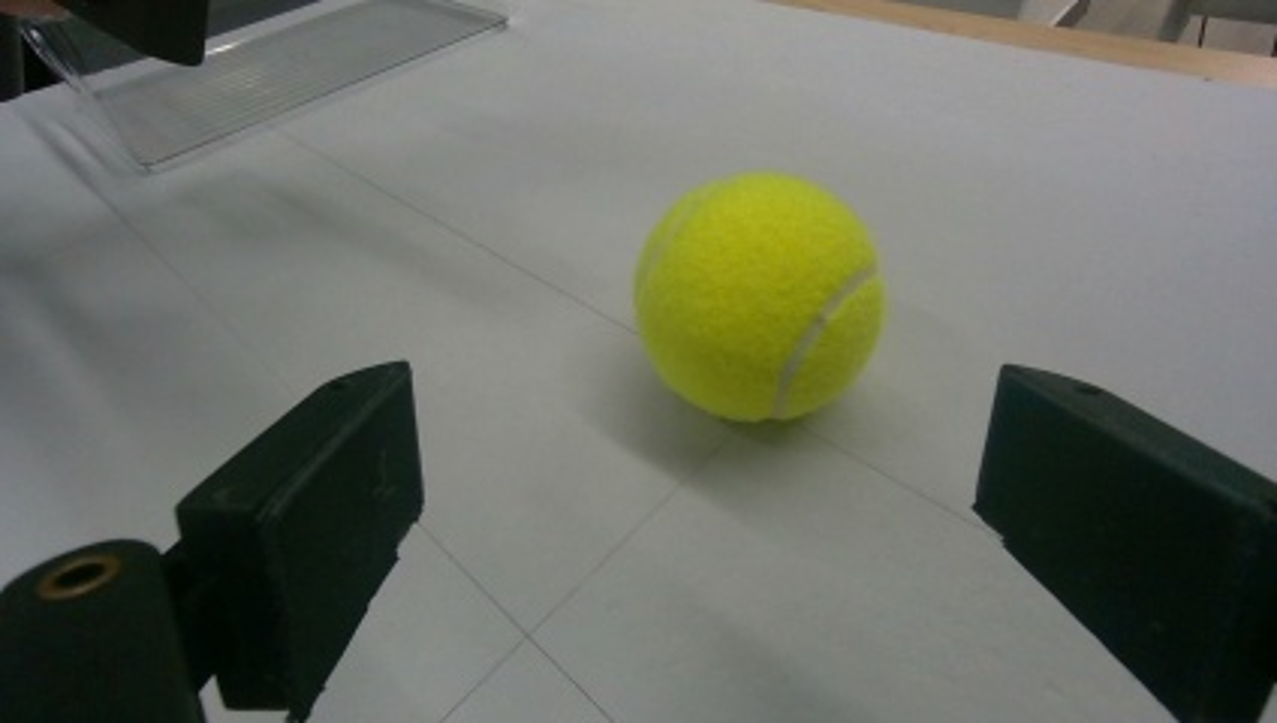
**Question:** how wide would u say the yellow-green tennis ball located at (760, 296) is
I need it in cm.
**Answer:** 6.1 cm

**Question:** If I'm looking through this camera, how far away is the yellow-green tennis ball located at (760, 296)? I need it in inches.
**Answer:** 5.9 in

